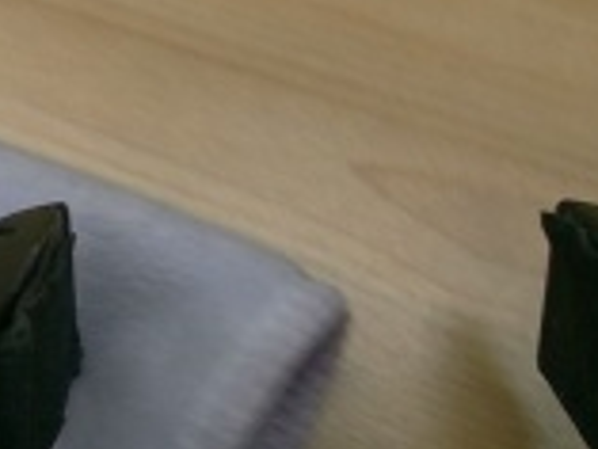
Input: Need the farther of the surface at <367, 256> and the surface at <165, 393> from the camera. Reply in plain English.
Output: The surface at <367, 256> is further away.
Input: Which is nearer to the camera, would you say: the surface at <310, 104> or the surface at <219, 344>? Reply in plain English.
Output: The surface at <219, 344> is closer.
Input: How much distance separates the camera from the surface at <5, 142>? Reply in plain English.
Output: I'd estimate 12.5 cm.
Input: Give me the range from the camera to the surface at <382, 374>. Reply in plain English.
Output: Around 11.9 cm.
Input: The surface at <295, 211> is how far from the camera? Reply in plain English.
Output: Around 12.6 cm.
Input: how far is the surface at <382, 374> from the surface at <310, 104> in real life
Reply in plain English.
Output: About 4.4 cm, straight-line.
